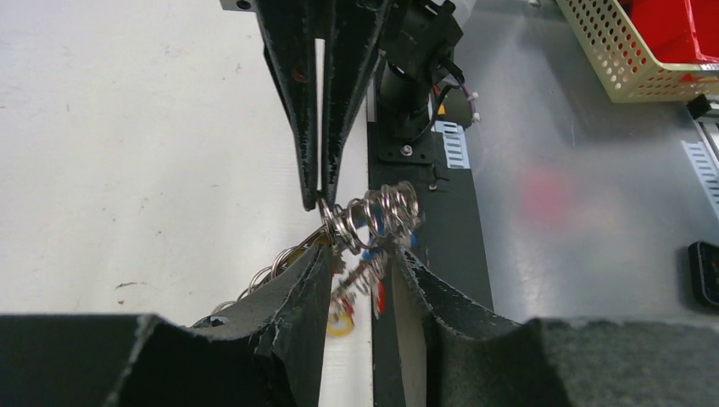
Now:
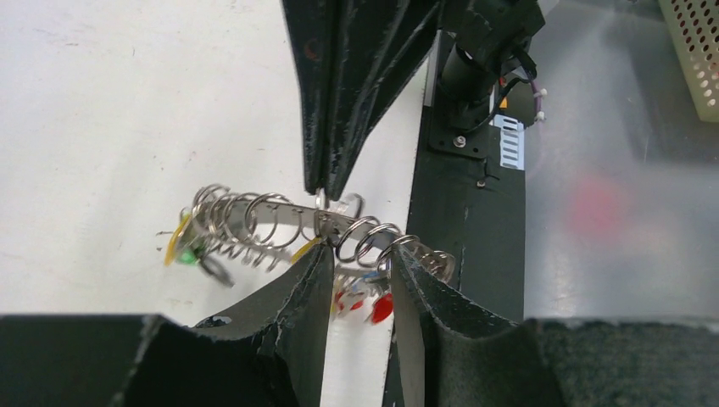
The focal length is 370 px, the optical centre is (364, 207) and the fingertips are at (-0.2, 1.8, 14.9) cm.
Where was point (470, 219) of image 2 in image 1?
[428, 221]
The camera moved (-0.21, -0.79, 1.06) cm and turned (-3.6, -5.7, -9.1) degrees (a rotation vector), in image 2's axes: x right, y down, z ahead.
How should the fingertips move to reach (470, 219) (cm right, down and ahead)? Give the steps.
Same point in image 1: (428, 221)
Lens distortion: small
Without the rotation = (428, 221) rotated by (3.6, 5.7, 9.1) degrees = (465, 211)
Disparity in y = 211 − 219 = -8 px, too small to triangulate
Estimated depth ≈ 39.3 cm
Right of the camera = (x − centre x) × depth ÷ focal length = (470 − 364) × 39.3 ÷ 370 = 11.3 cm
Down from the camera = (y − centre y) × depth ÷ focal length = (219 − 207) × 39.3 ÷ 370 = 1.3 cm
Offset = (right, down, depth) − fingertips = (11.3, 1.3, 39.3) − (-0.2, 1.8, 14.9) = (11.5, -0.5, 24.4) cm
Would closing now pinch that exact spot? no
